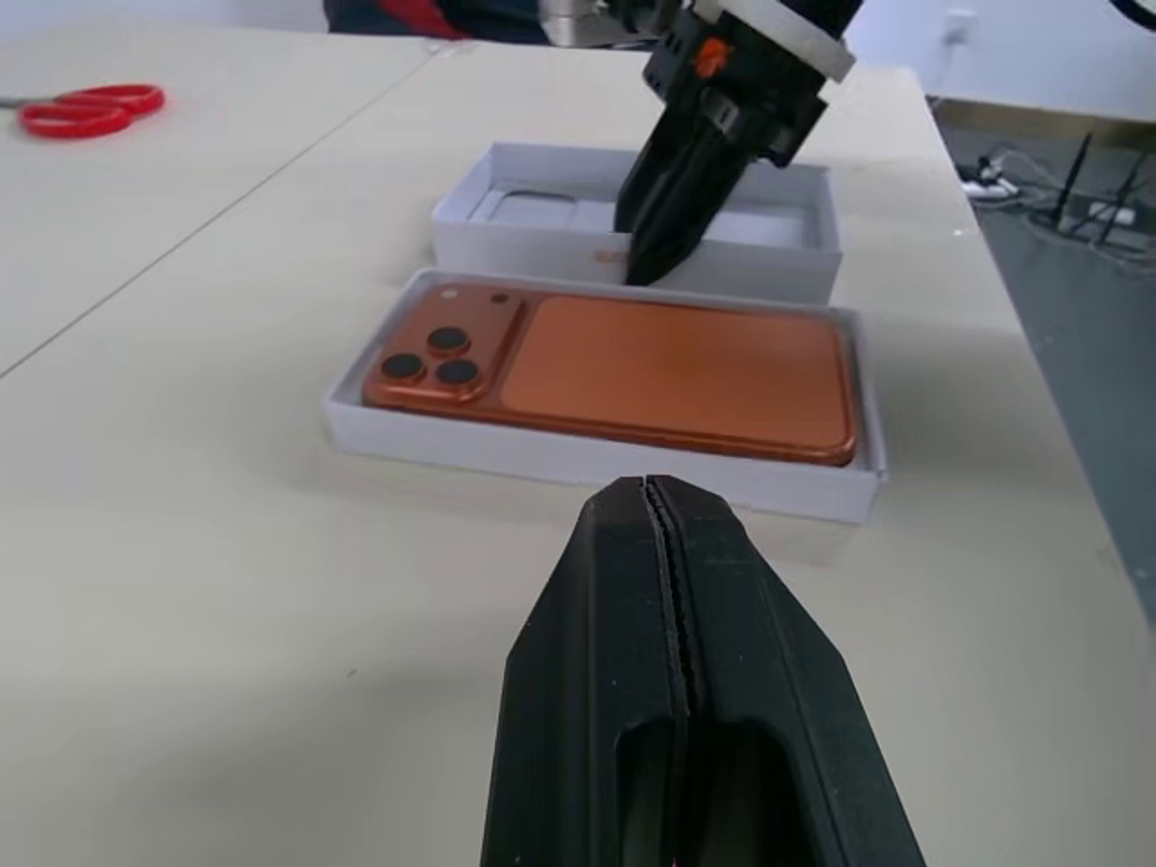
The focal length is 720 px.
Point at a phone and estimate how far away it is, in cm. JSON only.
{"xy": [580, 342], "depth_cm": 24.4}
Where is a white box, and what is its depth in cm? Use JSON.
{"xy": [531, 208], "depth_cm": 37.8}
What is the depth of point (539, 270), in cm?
31.6
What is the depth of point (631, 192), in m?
0.296
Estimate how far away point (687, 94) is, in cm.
25.7
